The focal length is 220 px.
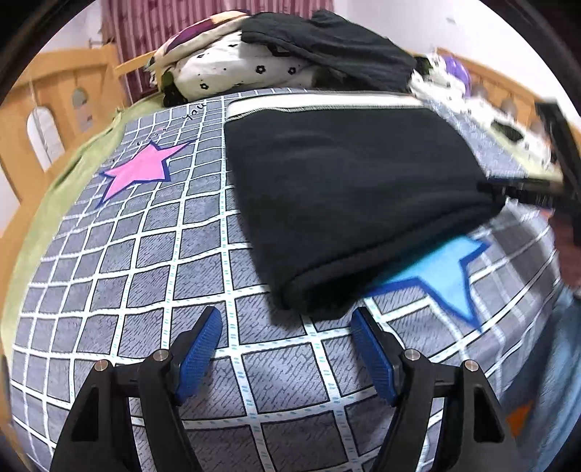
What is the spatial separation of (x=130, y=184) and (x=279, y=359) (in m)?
0.289

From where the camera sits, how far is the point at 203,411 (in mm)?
88

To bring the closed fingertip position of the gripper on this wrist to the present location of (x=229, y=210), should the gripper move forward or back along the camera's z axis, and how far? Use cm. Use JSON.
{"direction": "forward", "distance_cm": 5.9}

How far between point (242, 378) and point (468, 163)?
324mm

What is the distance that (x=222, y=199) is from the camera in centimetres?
20.1

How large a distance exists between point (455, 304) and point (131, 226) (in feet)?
0.947

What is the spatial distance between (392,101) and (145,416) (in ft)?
1.297

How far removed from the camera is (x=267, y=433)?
82mm

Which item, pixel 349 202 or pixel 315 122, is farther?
pixel 315 122

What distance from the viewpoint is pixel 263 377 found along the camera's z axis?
10.1 centimetres

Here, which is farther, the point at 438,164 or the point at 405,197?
the point at 438,164

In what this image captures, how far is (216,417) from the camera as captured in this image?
8.6cm

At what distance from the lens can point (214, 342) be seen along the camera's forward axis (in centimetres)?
10.0

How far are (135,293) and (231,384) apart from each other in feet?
0.324

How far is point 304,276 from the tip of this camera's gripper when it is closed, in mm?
33

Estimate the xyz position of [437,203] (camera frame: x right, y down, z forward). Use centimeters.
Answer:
(11.6, -3.8, 14.1)

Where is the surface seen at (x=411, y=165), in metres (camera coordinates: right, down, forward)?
(0.120, -0.085, 0.180)

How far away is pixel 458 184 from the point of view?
0.552ft

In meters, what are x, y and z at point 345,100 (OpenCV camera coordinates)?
(0.081, -0.211, 0.250)

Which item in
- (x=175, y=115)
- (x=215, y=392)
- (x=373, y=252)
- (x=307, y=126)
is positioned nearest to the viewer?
(x=215, y=392)

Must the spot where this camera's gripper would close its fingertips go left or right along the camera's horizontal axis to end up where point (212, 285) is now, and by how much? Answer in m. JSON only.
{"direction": "left", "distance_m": 0.049}

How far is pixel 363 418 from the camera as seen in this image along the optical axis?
83 mm

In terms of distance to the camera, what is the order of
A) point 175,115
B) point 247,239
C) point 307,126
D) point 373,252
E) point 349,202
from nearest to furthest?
1. point 373,252
2. point 349,202
3. point 247,239
4. point 307,126
5. point 175,115

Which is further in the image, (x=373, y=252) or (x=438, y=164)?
(x=438, y=164)

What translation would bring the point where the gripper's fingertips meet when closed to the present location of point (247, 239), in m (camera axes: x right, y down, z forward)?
(-0.030, -0.045, 0.036)

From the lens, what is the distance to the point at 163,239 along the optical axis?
0.172m

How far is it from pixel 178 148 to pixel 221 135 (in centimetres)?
7.1
